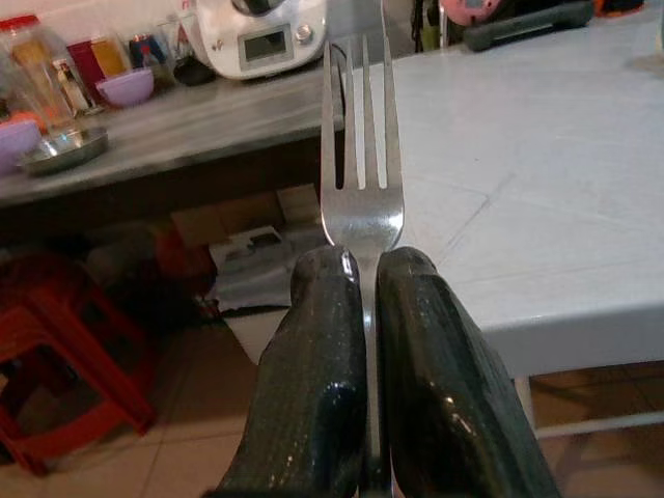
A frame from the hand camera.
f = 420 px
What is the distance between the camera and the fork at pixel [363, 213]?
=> Around 11.9 cm.
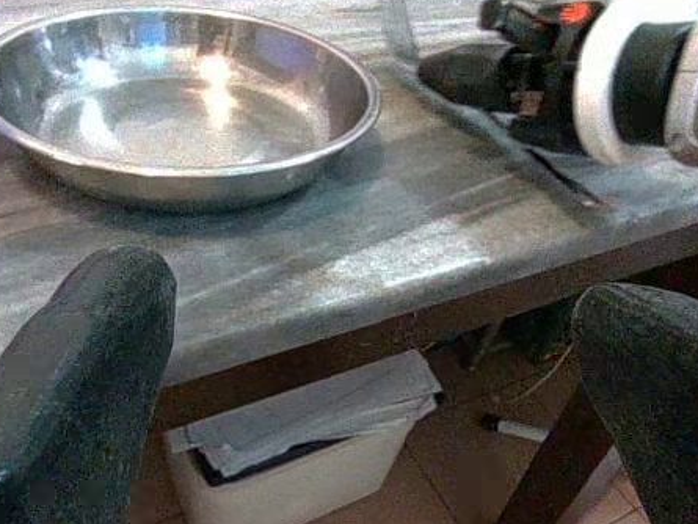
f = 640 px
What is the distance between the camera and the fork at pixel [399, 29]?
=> Around 41.8 cm.
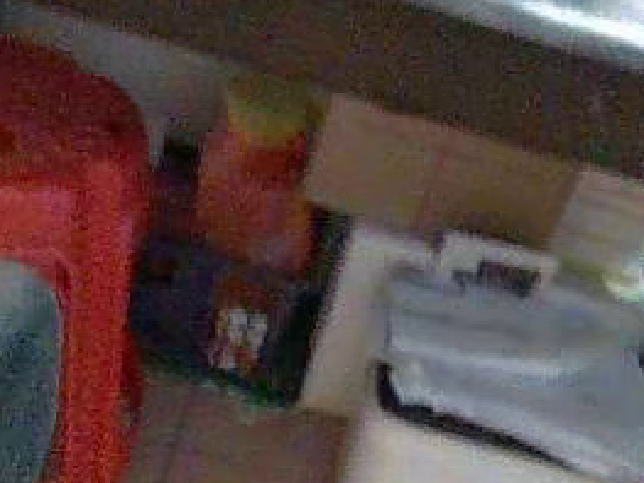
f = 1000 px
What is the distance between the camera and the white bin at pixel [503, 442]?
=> Around 102.7 cm.
